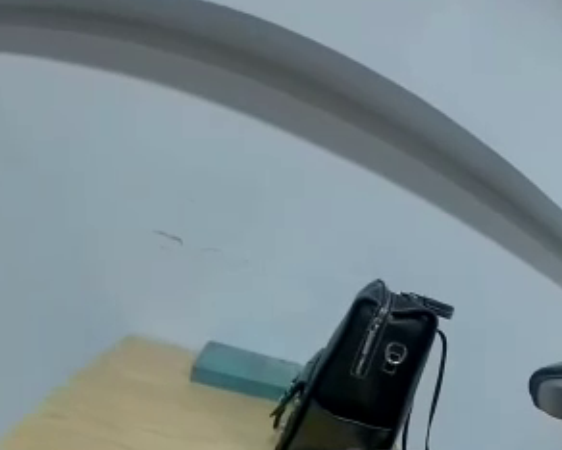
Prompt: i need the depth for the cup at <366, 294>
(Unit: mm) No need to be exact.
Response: Not in the image.

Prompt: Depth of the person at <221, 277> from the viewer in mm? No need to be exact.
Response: Not in this picture.

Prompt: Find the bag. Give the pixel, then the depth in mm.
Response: <374, 377>, 274 millimetres

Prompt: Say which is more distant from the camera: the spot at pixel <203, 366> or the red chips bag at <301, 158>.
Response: Red chips bag not visible.

